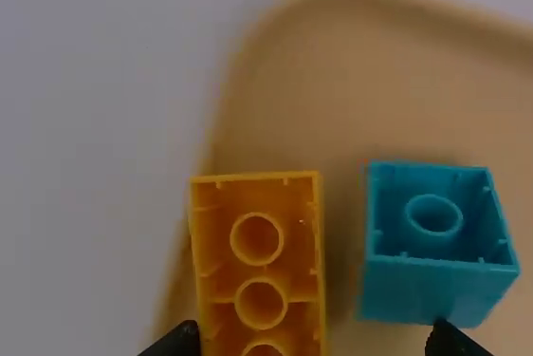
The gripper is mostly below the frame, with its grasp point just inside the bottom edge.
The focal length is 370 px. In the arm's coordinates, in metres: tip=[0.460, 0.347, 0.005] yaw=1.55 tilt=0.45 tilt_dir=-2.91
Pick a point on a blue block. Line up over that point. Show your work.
Blue block: pixel (456, 284)
Spot straight below the gripper: (313, 342)
Gap right in the picture: about 0.033 m
Gap up in the picture: about 0.018 m
Picture right, in the arm's axes = (cos(yaw), sin(yaw)) = (cos(1.55), sin(1.55)) = (0.021, 1.000)
Picture up, in the arm's axes = (-sin(yaw), cos(yaw)) = (-1.000, 0.021)
Move = gap right * picture right + gap up * picture up = 0.033 * (0.021, 1.000) + 0.018 * (-1.000, 0.021) = (-0.017, 0.033) m
New position = tip + move = (0.460, 0.347) + (-0.017, 0.033) = (0.443, 0.380) m
Length of the move = sqrt((-0.017)^2 + 0.033^2) = 0.037 m
Lined up already (within 0.02 m)? 0.037 >= 0.02, so no
